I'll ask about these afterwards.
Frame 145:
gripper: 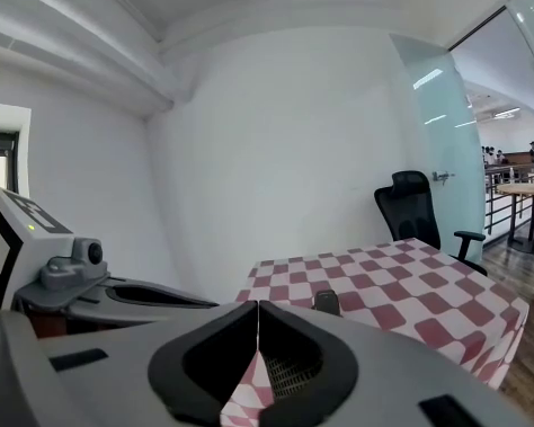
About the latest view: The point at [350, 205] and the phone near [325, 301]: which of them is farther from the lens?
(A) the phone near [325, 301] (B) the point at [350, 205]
(B)
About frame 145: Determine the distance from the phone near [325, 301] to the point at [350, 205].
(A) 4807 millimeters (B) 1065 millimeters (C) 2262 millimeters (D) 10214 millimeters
(B)
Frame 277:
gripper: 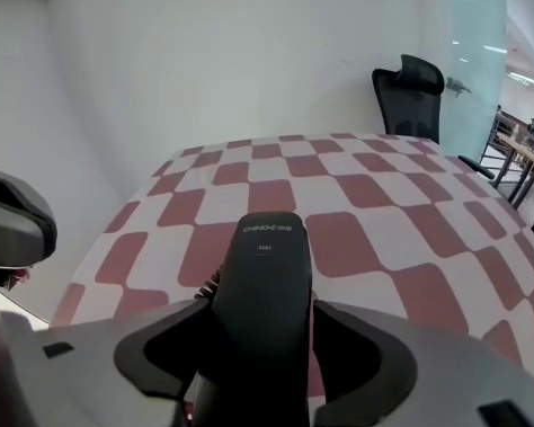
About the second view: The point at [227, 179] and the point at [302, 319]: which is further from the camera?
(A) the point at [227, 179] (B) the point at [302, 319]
(A)
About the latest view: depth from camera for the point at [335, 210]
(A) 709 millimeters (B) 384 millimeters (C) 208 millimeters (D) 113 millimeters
(C)
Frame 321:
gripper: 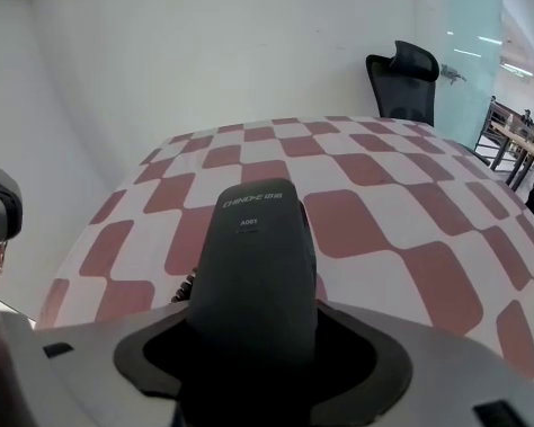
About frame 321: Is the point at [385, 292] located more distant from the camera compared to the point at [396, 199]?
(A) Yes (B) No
(B)
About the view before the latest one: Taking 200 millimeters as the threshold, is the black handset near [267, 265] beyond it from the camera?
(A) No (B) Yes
(A)
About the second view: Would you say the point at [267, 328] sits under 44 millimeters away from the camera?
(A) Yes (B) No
(B)
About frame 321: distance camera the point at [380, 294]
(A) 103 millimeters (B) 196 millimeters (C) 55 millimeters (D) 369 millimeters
(A)
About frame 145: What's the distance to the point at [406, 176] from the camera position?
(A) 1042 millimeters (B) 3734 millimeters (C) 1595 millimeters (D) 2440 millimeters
(A)
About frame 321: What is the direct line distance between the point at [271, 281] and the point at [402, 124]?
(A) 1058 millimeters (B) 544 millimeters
(B)
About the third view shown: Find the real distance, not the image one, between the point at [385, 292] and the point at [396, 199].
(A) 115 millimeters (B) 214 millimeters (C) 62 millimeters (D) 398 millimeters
(A)
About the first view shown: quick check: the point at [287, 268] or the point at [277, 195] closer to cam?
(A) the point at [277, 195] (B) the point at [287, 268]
(B)
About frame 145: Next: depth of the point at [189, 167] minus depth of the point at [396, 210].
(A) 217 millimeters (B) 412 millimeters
(A)
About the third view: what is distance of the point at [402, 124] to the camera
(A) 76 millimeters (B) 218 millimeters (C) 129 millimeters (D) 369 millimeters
(D)
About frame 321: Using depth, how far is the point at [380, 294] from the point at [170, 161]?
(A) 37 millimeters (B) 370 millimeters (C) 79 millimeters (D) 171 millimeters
(B)
